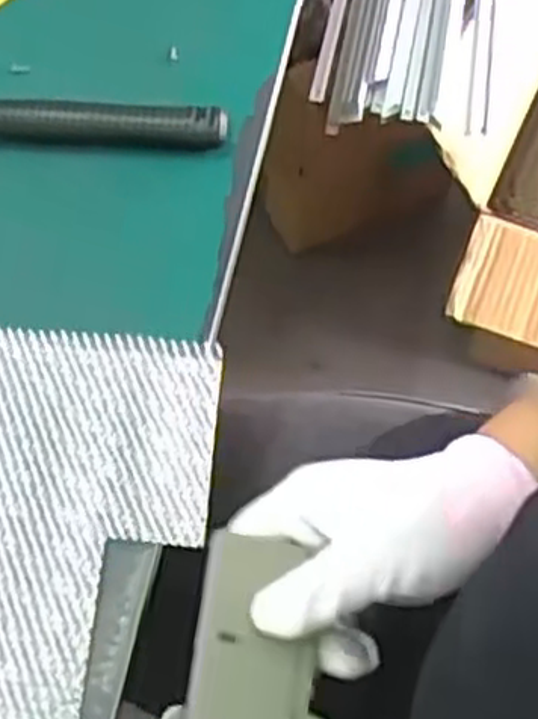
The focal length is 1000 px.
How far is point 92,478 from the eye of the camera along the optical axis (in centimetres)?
42.9

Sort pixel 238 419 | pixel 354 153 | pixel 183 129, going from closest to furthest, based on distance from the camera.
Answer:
pixel 183 129 < pixel 238 419 < pixel 354 153

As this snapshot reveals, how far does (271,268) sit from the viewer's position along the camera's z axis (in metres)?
1.30

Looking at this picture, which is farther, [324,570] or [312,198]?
[312,198]

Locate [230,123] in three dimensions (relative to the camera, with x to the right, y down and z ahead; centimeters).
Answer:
(-2.0, -12.3, 51.4)

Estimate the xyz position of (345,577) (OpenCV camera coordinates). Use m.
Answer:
(0.030, 0.088, 0.408)

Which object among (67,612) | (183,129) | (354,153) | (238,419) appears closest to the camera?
(67,612)

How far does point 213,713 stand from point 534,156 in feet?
2.98

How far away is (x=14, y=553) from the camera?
0.41 meters

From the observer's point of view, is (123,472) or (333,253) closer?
(123,472)

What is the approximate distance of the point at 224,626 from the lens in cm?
40.6

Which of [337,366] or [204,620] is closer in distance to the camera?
[204,620]

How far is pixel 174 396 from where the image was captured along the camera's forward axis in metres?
0.44

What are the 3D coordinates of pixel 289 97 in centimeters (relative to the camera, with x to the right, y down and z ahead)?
(2.3, -29.9, 113.3)

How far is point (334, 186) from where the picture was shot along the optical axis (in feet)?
4.10

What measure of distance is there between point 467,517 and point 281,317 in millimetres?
890

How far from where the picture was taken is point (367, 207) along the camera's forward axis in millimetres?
1281

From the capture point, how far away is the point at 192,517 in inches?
16.78

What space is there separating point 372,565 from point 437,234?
0.95m

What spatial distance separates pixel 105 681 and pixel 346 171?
3.047 ft

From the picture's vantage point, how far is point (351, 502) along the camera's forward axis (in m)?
0.44

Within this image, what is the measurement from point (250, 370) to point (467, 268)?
0.40 m

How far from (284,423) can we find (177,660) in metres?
0.17
